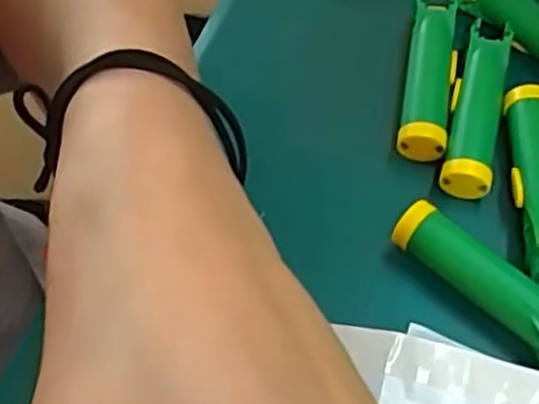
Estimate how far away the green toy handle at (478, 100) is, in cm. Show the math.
Endpoints: (498, 32), (461, 200)
Physical span ≈ 7.0 cm
Span in pixels = √((498 − 461)² + (200 − 32)²) = 172 px
Focal length ≈ 760 px
Depth = focal length × physical span / span in pixels = 760 × 7.0 / 172 = 30.9 cm
